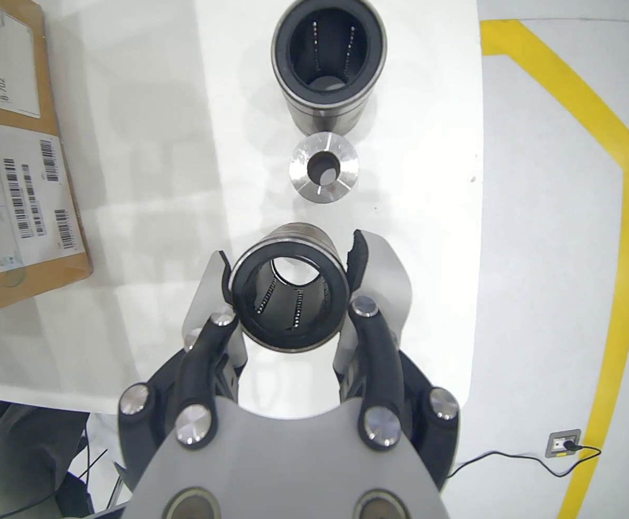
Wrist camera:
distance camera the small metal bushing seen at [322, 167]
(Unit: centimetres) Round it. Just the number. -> 14
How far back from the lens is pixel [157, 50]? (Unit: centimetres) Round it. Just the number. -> 17
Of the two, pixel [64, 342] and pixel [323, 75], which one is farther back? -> pixel [64, 342]
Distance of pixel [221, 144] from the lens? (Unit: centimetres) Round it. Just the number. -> 18
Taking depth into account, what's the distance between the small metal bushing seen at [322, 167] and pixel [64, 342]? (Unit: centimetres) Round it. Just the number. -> 32
